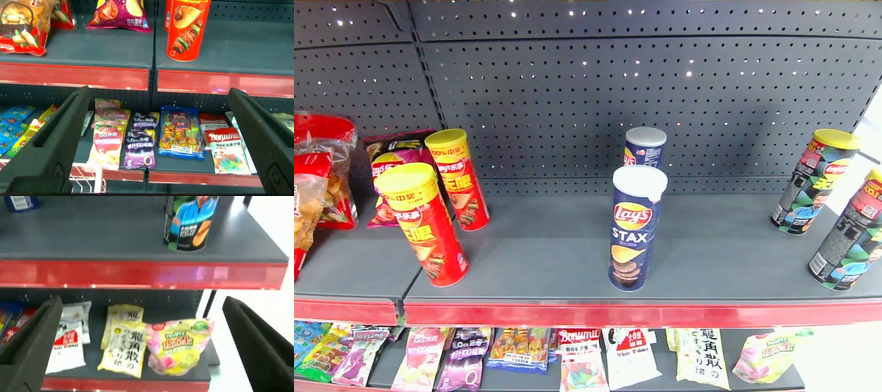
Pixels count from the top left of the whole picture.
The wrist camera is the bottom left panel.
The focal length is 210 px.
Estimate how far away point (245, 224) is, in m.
0.384
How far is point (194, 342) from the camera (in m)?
0.566
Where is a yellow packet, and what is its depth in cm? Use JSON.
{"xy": [125, 346], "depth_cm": 68.3}
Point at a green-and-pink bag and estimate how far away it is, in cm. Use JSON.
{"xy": [181, 346], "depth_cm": 57.2}
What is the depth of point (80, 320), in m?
0.720
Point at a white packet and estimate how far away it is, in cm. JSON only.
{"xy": [69, 346], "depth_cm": 67.4}
